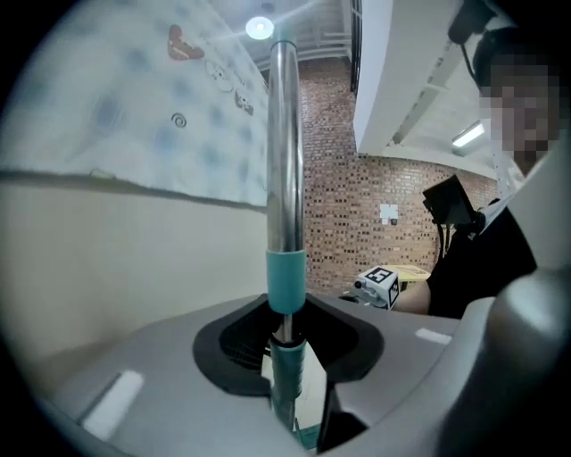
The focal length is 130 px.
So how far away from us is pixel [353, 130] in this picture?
about 184.3 centimetres
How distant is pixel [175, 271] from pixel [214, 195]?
about 11.8 centimetres
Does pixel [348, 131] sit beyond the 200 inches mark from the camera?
no
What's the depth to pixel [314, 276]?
about 217.5 centimetres
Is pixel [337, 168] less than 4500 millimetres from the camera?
yes
